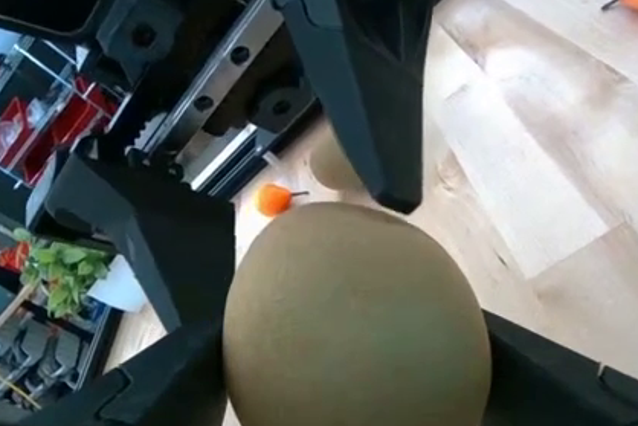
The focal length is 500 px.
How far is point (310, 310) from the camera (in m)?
0.080
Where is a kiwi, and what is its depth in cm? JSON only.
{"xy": [356, 353], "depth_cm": 7.7}
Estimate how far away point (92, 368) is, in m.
0.608
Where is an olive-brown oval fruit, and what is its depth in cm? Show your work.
Location: (330, 165)
Edge pixels: (318, 146), (344, 190)
Size in pixels = √((344 - 318)² + (190 - 146)²) = 51 px
Real size ≈ 3.9 cm
Depth = focal length · real size / size in pixels = 500 · 3.9 / 51 = 38.2 cm
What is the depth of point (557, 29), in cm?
31.9
